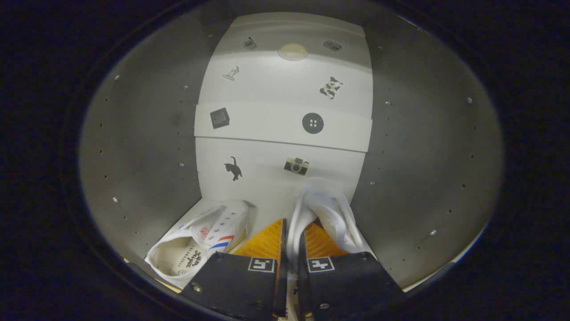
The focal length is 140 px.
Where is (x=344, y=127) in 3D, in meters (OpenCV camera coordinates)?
(0.100, -0.070, 0.238)

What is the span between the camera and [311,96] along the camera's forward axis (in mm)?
224

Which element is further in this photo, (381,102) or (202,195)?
(202,195)

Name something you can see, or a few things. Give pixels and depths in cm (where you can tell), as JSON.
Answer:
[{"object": "white canvas shoe", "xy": [329, 209]}, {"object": "open shoe cabinet", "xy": [147, 147]}, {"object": "white shelf", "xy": [285, 127], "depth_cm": 23.7}, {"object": "round lamp", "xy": [292, 51]}]

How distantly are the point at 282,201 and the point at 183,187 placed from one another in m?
0.199

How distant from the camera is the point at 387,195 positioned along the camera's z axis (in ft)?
0.573

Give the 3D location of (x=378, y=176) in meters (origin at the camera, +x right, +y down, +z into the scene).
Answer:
(0.151, 0.028, 0.208)

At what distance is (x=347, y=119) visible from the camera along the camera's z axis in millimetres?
235

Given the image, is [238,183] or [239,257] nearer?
[239,257]

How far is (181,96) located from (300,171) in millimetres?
268

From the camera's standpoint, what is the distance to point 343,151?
25.0cm

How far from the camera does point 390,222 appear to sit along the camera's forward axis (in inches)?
5.84

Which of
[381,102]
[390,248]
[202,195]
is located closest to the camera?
[390,248]

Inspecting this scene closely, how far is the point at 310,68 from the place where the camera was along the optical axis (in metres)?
0.209

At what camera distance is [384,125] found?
0.197 meters

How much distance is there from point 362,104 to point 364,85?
51 mm

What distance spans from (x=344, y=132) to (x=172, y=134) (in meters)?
0.298

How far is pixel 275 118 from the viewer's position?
0.763ft
